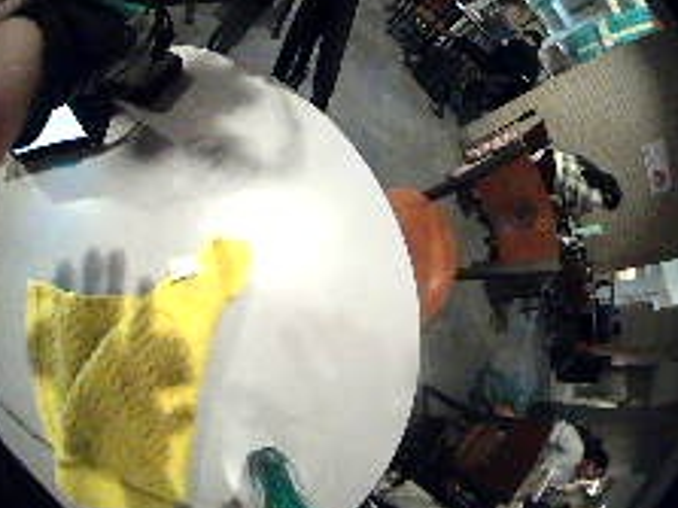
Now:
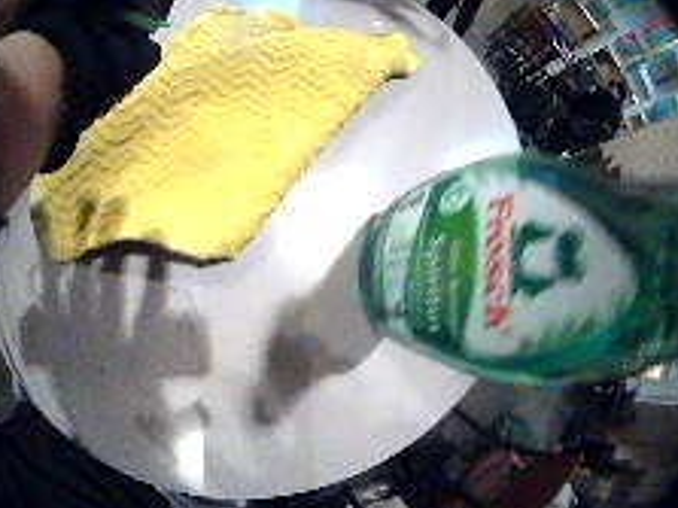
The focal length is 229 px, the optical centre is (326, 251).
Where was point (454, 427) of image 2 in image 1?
[435, 406]
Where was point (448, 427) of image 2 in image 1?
[430, 407]
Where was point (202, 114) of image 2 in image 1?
[108, 449]
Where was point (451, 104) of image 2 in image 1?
[299, 283]
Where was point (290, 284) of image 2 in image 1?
[218, 501]
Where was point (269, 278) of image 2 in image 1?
[206, 502]
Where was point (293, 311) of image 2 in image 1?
out of view
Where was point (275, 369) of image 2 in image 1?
out of view
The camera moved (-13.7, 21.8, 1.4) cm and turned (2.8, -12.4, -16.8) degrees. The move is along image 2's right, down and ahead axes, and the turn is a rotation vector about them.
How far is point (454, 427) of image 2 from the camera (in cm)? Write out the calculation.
In image 1: (435, 406)
Lens distortion: too large to triangulate
Depth by eye ~ 117.9 cm
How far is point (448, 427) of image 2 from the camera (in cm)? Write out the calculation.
In image 1: (430, 407)
Lens distortion: too large to triangulate
Depth by eye ~ 116.8 cm
